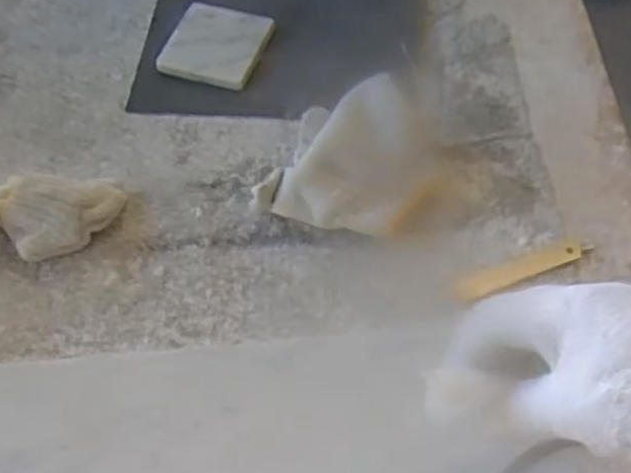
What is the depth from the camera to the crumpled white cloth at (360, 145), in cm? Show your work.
Edges: (390, 74), (264, 211)
Real size parallel to the image plane ≈ 13.3 cm
Size in pixels = √((390 − 264)² + (211 − 74)²) = 186 px
Focal length ≈ 710 px
Distance from the camera = focal length × real size ÷ size in pixels = 710 × 13.3 ÷ 186 = 50.8 cm
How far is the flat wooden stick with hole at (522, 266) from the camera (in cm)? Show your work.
Edges: (453, 294), (584, 243)
Real size parallel to the image plane ≈ 9.6 cm
Size in pixels = √((584 − 453)² + (294 − 243)²) = 141 px
Distance from the camera = focal length × real size ÷ size in pixels = 710 × 9.6 ÷ 141 = 48.3 cm
